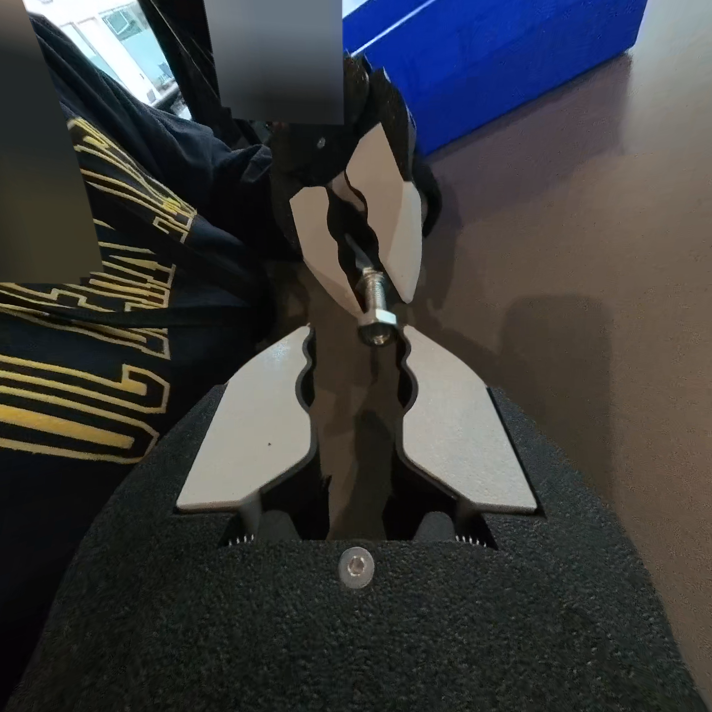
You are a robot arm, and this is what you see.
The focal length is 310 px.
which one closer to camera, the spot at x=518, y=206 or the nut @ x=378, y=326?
nut @ x=378, y=326
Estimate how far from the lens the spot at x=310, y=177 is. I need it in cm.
18.7
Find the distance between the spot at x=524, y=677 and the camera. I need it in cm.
3.8
